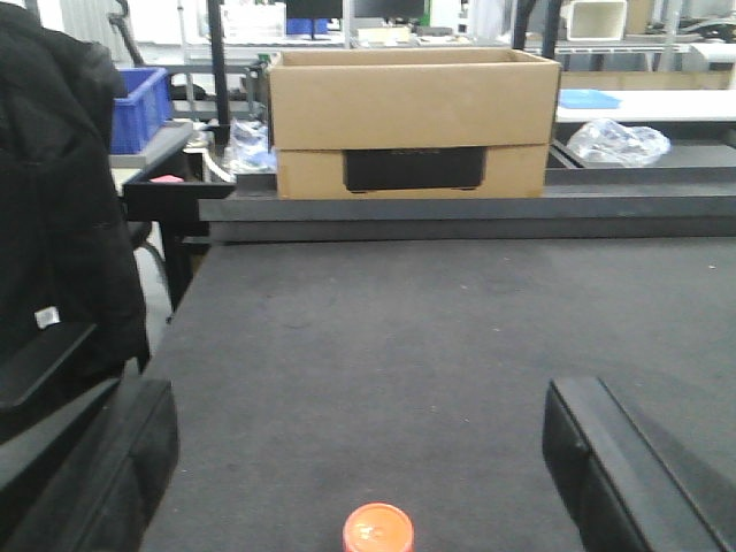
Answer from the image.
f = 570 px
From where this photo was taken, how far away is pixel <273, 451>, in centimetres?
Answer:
54.3
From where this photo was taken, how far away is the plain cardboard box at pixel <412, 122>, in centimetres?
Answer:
88.5
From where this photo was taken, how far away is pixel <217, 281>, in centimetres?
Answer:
84.3
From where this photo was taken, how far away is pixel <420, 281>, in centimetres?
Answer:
83.5
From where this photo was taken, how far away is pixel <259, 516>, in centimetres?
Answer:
47.7
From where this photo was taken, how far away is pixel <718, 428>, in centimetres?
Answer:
56.9
